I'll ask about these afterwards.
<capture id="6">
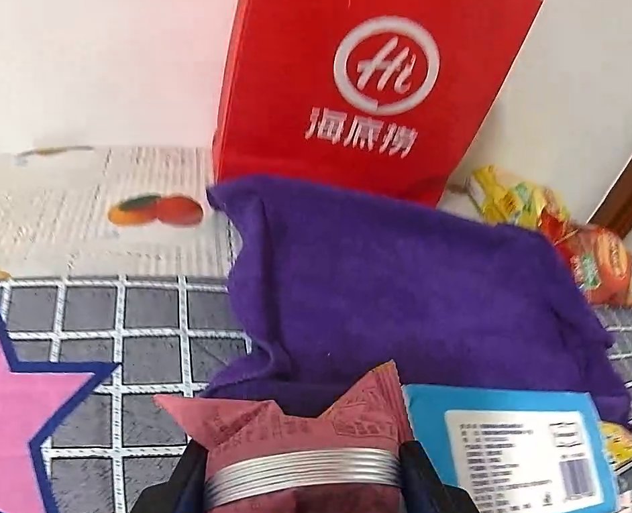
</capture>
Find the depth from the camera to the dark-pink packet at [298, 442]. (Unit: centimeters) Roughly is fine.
9 cm.
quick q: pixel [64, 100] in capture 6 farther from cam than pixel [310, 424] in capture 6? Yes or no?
Yes.
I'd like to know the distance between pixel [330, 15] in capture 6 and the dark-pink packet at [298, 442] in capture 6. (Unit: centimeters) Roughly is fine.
28 cm.
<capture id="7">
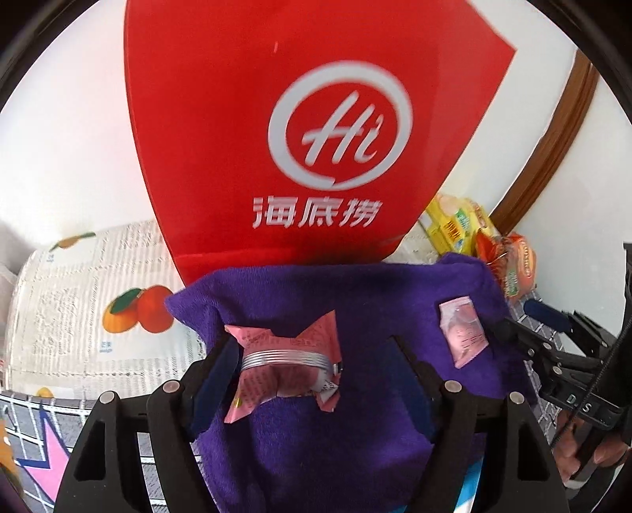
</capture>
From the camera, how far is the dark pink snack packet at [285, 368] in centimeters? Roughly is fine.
13 cm.
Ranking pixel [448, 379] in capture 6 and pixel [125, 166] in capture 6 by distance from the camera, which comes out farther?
Pixel [125, 166] in capture 6.
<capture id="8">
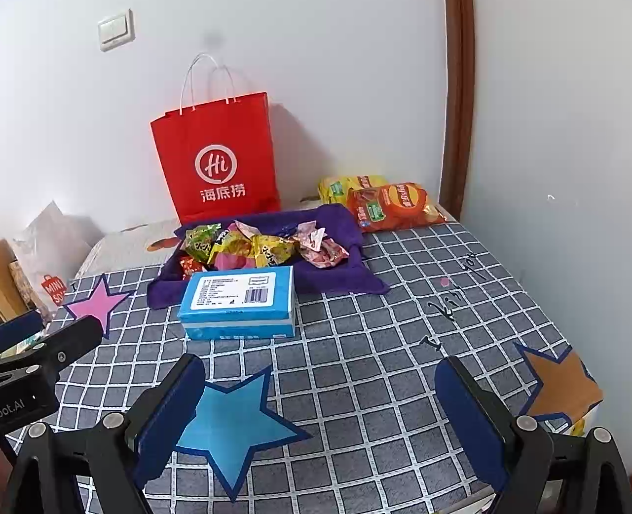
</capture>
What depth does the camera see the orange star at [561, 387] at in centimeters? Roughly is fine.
28 cm.
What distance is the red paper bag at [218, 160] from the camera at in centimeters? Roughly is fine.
56 cm.
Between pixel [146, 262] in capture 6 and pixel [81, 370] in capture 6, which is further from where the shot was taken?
Pixel [146, 262] in capture 6.
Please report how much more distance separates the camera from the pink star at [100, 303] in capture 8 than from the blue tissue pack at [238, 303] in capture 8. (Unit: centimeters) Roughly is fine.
10 cm.
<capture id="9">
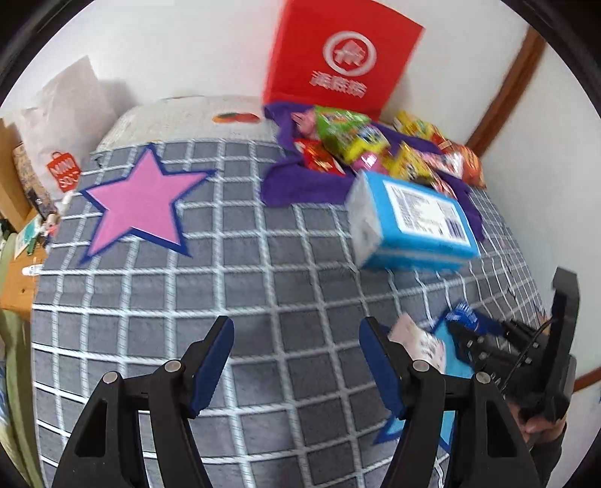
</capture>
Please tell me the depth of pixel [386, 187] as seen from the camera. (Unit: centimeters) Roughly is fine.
21 cm.
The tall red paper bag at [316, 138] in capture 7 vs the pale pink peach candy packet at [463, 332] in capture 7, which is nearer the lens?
The tall red paper bag.
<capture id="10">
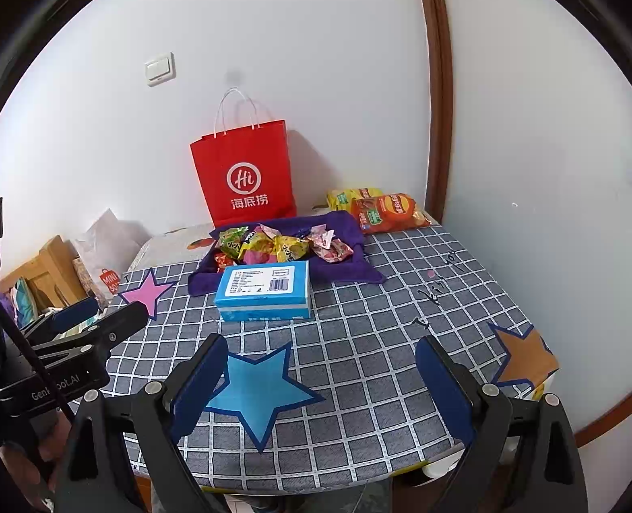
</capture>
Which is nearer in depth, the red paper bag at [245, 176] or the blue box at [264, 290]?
The blue box.
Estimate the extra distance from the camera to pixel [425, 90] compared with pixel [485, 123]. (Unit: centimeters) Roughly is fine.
12 cm.
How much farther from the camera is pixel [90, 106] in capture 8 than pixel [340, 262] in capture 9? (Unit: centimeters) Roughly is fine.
29 cm.
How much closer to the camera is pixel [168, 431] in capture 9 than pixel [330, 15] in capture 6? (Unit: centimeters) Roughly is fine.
22 cm.
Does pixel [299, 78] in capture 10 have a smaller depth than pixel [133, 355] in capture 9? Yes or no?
No.
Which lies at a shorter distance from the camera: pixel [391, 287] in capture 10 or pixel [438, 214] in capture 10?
Pixel [391, 287] in capture 10.
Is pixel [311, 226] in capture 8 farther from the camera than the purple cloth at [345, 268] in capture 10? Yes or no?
Yes.
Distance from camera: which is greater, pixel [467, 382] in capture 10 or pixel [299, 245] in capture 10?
Pixel [299, 245] in capture 10.
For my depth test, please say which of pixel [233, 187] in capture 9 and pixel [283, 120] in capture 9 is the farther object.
Pixel [283, 120] in capture 9.
